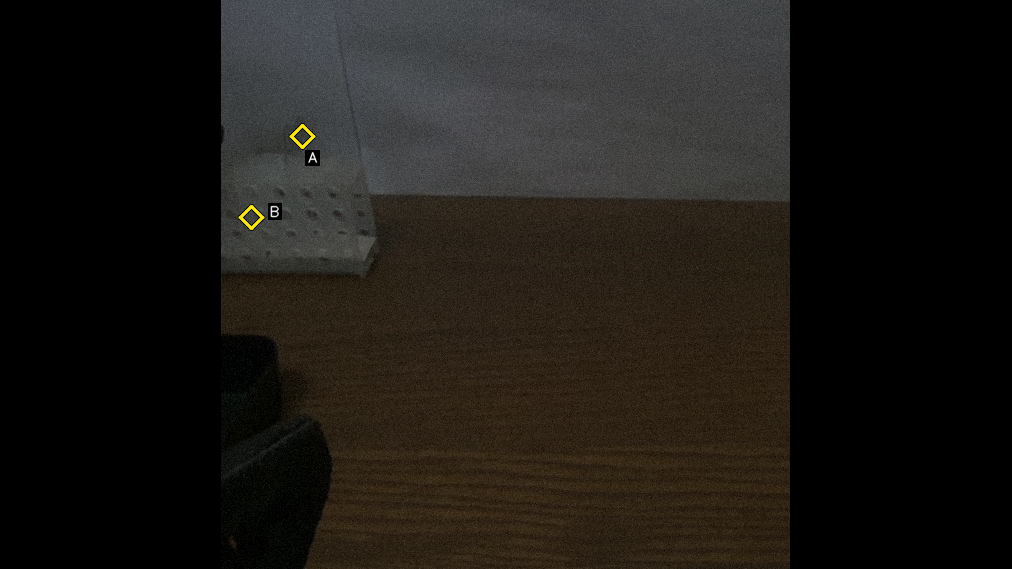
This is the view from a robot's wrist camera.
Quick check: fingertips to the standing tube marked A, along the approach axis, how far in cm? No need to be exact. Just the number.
36

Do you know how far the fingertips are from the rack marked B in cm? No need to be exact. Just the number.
44

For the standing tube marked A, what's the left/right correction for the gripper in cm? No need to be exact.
23 to the left

